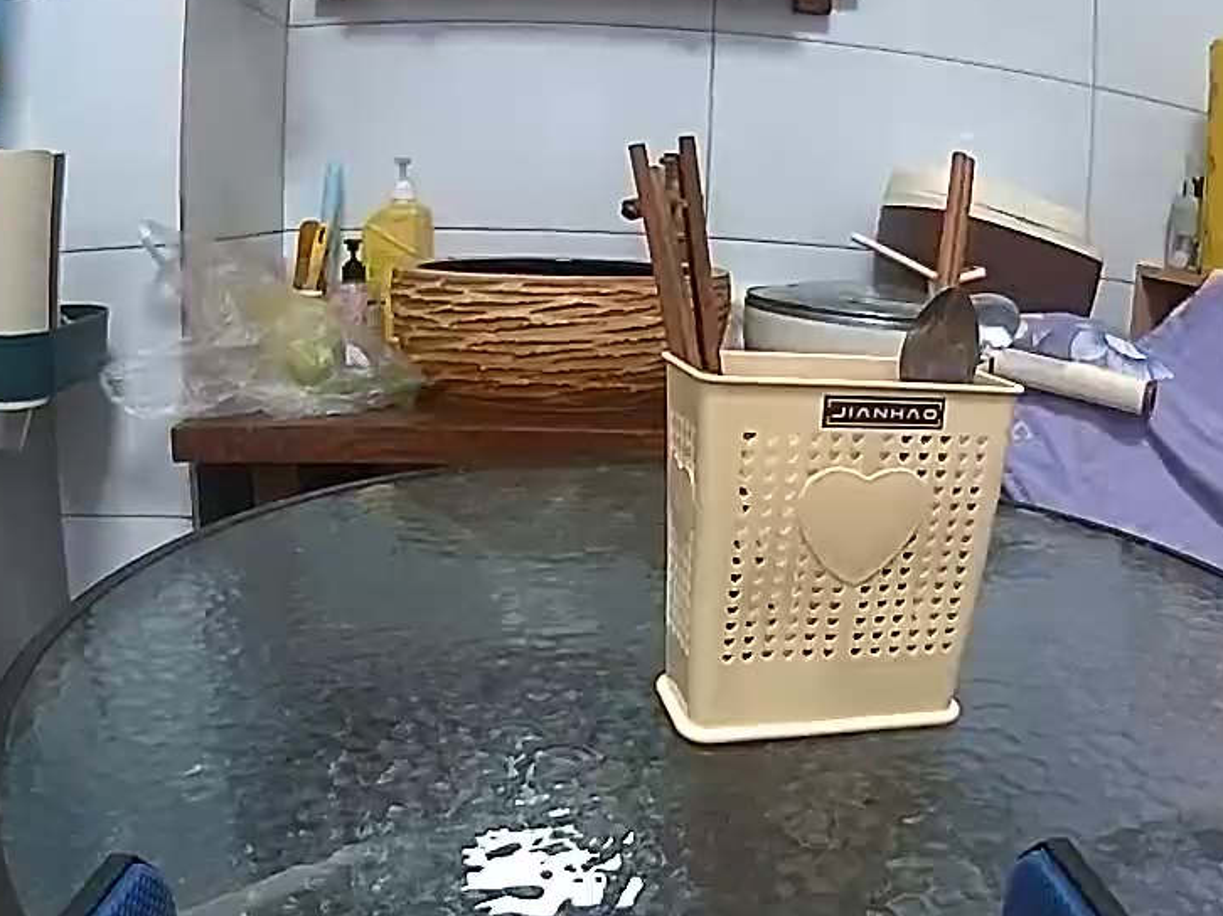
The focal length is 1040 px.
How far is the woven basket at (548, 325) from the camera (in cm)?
106.2
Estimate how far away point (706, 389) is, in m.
0.384
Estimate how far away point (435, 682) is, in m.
0.486
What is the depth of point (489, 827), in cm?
37.5
